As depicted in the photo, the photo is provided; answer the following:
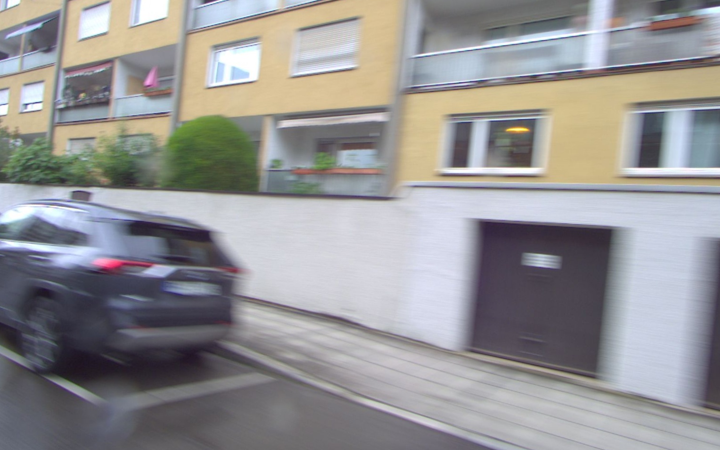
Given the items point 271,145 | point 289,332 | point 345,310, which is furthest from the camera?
point 271,145

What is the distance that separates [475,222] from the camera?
7.30 metres

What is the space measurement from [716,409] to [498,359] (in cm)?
277

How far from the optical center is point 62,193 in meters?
14.7

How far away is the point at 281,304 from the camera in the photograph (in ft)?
30.8

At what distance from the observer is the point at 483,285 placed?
24.3 feet

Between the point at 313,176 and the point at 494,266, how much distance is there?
7294 millimetres

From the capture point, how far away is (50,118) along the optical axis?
22.4m

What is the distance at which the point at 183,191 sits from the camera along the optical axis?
39.1ft

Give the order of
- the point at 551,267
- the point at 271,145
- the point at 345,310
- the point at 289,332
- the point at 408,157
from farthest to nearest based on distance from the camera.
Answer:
the point at 271,145
the point at 408,157
the point at 345,310
the point at 289,332
the point at 551,267

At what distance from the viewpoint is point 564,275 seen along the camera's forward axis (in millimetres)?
6707

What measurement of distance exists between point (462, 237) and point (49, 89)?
77.1ft

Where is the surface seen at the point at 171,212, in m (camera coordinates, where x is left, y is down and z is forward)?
(4.58, -0.27, 11.62)

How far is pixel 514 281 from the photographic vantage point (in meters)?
7.11

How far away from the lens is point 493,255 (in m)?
7.39

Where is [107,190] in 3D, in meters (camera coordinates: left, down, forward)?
(7.05, -0.91, 13.50)

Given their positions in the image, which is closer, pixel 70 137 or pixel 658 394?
pixel 658 394

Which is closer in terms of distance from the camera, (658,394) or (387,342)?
(658,394)

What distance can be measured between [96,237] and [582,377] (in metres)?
6.28

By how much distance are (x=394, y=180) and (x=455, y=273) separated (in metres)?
4.94

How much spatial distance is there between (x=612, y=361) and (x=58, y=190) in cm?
1561

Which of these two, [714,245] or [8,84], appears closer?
[714,245]

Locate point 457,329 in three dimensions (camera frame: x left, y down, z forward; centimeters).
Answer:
(-155, 160, 728)
